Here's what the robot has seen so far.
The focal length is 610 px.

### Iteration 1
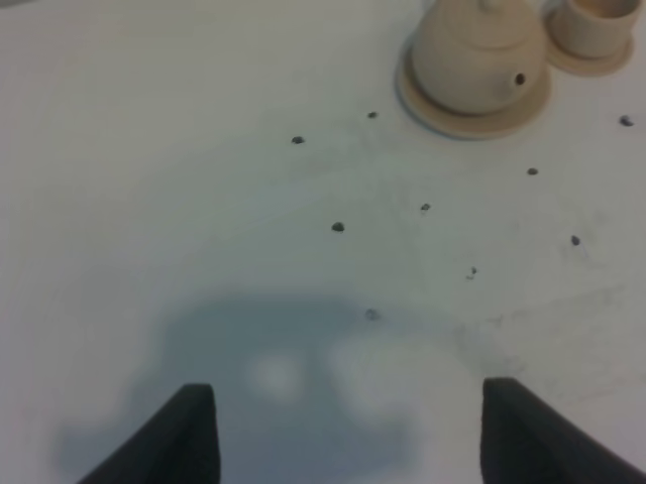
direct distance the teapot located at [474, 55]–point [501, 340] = 175 mm
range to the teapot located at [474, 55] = 381 mm
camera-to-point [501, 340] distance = 364 mm
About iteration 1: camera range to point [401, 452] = 334 mm

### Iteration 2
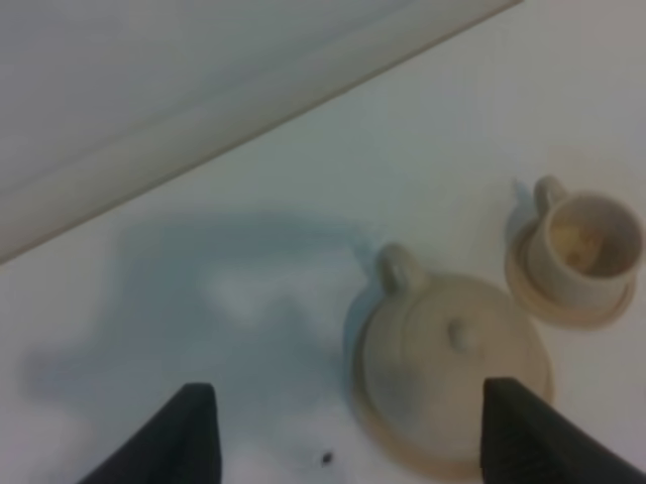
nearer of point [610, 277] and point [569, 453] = Point [569, 453]

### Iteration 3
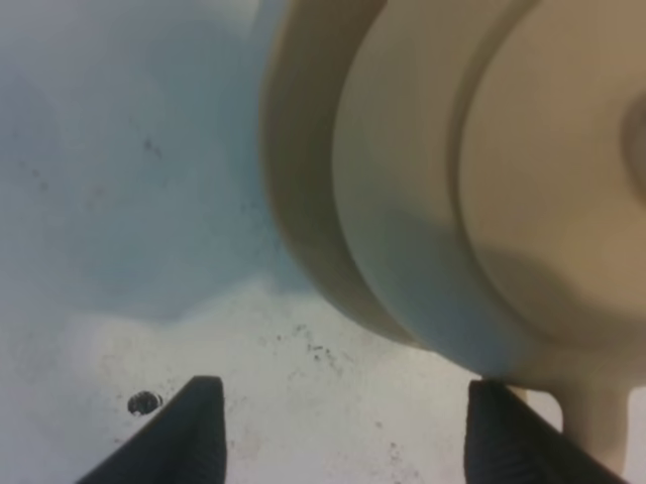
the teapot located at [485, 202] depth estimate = 95 mm
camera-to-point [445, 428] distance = 179 mm

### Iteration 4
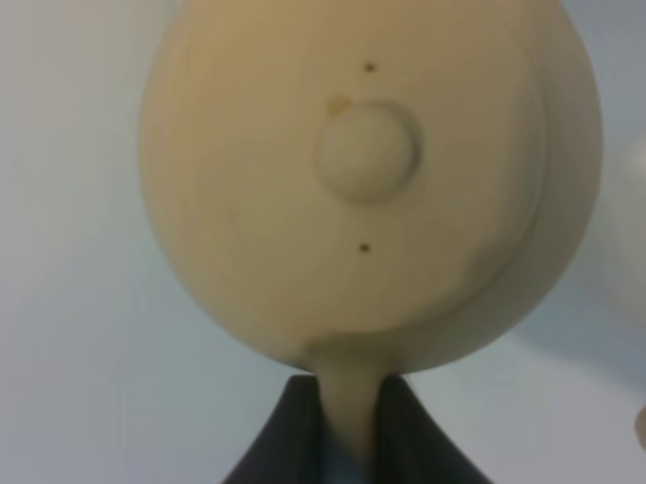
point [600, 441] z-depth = 228 mm
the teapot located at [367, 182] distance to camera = 103 mm

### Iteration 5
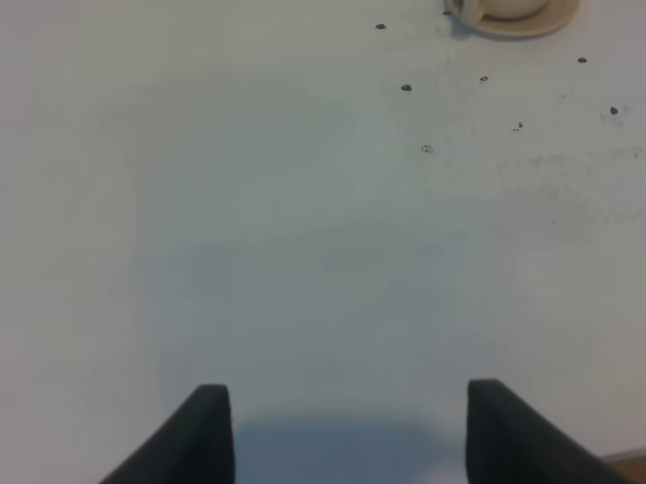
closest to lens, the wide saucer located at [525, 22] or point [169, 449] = Point [169, 449]
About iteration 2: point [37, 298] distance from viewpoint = 367 mm
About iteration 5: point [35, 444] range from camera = 328 mm
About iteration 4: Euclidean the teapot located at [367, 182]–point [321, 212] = 10 mm
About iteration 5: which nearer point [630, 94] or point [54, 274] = Point [54, 274]
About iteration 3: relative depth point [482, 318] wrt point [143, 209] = -52 mm
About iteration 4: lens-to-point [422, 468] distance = 86 mm
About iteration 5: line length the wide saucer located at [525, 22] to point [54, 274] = 395 mm
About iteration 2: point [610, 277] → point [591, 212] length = 38 mm
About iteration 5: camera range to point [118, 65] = 486 mm
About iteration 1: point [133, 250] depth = 384 mm
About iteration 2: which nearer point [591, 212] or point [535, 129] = Point [591, 212]
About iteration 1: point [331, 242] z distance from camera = 391 mm
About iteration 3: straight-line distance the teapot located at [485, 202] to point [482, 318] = 20 mm
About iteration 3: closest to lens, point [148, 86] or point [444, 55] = Point [444, 55]
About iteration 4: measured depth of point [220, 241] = 110 mm
